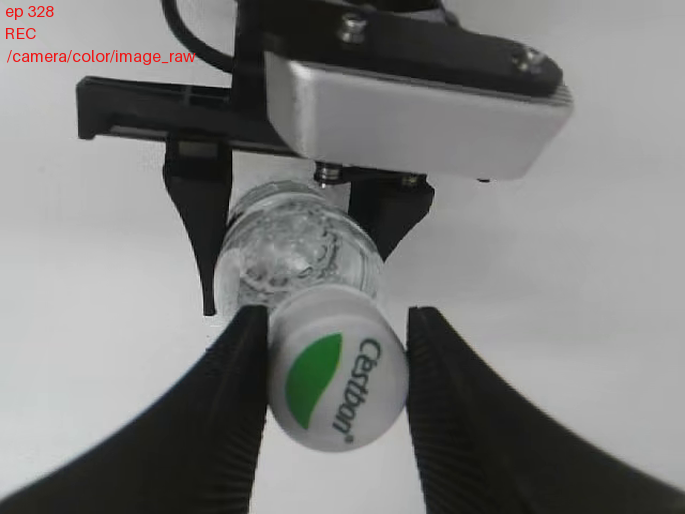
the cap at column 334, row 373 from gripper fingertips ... 17 millimetres
